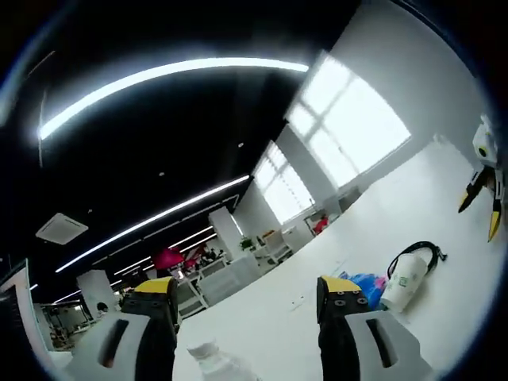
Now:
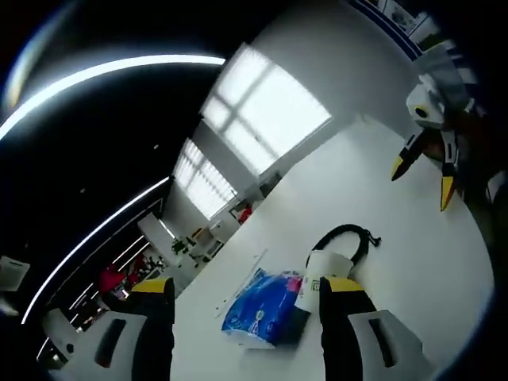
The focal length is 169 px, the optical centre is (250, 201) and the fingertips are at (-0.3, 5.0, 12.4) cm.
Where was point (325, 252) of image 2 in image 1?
[413, 255]
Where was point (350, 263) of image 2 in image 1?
[426, 269]
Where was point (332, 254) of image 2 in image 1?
[418, 258]
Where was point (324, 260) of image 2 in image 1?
[412, 261]
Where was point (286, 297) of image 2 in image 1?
[373, 292]
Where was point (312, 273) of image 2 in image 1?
[401, 271]
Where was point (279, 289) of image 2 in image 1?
[369, 285]
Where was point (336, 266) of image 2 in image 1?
[418, 268]
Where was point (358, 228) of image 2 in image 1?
[432, 245]
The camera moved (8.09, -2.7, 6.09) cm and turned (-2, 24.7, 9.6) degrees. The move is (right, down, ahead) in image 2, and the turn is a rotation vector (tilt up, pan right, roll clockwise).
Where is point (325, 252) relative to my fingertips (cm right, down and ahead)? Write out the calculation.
Same point in image 1: (413, 255)
Lens distortion: too large to triangulate
Depth ~ 20.9 cm
Right of the camera ~ 10.4 cm
Down from the camera ~ 7.0 cm
Offset = (right, down, depth) - fingertips = (10.4, 7.0, 20.9) - (-0.3, 5.0, 12.4) = (10.7, 2.0, 8.5) cm
Between the fingers? no
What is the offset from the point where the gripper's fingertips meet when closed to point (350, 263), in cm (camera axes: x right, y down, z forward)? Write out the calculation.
Same point in image 1: (426, 269)
Lens distortion: too large to triangulate
Depth ~ 19.6 cm
Right of the camera ~ 14.1 cm
Down from the camera ~ 8.8 cm
Offset = (right, down, depth) - fingertips = (14.1, 8.8, 19.6) - (-0.3, 5.0, 12.4) = (14.4, 3.8, 7.2) cm
Between the fingers? no
